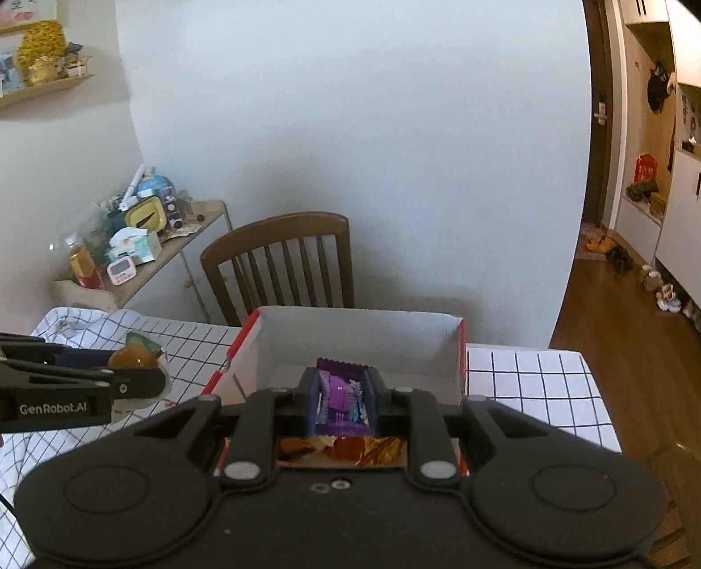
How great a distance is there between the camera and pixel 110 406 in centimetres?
11.6

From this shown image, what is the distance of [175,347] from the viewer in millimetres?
561

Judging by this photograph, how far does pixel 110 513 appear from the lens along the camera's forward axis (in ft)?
0.11

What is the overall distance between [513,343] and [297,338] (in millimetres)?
1151

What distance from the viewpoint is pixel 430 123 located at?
2.942 ft

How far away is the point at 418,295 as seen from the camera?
1245 mm

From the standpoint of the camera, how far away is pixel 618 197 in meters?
2.04

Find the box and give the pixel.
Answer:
(461, 364)

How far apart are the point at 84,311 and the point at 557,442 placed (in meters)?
0.94

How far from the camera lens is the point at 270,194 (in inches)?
44.19

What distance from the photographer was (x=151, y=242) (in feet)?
2.75

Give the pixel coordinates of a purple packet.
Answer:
(342, 398)

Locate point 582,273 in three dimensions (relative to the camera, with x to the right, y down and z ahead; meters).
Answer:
(1.614, -0.095, 1.907)

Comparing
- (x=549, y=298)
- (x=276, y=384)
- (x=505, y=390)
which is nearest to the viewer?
(x=505, y=390)

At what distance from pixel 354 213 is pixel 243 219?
0.42m

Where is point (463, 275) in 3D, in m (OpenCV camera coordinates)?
(0.411, -0.036, 1.162)

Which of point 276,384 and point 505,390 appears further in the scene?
point 276,384

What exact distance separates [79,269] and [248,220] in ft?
2.15

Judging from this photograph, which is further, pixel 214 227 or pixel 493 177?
pixel 214 227
